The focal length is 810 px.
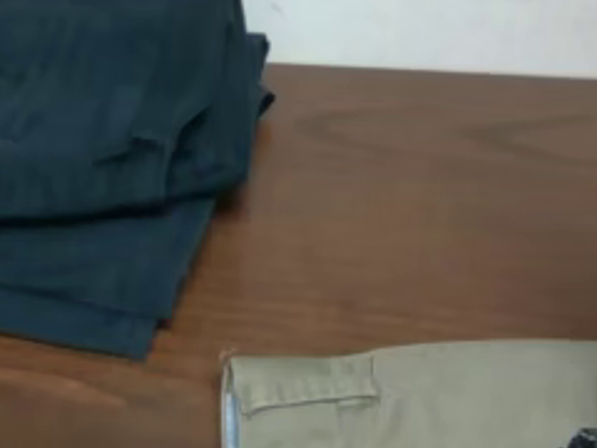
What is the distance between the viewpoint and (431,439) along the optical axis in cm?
31.9

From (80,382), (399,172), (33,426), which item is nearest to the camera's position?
(33,426)

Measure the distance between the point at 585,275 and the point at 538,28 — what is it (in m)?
0.24

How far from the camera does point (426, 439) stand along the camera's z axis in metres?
0.32

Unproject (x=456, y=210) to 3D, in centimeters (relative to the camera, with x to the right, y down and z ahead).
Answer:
(8.4, -0.8, 46.0)

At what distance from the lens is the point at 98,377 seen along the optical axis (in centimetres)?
32.5

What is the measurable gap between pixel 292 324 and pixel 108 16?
0.23m

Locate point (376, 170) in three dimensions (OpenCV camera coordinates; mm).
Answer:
(44, -32, 488)

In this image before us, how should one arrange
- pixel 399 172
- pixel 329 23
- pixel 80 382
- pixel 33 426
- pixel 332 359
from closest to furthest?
1. pixel 33 426
2. pixel 80 382
3. pixel 332 359
4. pixel 399 172
5. pixel 329 23

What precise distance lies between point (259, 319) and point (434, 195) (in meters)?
0.15

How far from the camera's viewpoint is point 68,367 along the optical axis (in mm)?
327

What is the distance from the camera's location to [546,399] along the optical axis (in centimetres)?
34.4

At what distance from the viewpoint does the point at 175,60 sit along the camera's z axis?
0.44 metres

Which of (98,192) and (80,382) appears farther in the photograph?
(98,192)

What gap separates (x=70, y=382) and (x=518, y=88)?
1.333 ft

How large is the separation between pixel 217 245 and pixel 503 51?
30.5cm

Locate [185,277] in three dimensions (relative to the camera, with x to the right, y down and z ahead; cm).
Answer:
(-5.5, 2.6, 38.6)

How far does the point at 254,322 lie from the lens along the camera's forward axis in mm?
365

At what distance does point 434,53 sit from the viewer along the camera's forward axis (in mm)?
605

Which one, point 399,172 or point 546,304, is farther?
point 399,172

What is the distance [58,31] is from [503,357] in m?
0.30

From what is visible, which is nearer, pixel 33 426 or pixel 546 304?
pixel 33 426

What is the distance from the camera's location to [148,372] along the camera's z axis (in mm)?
332
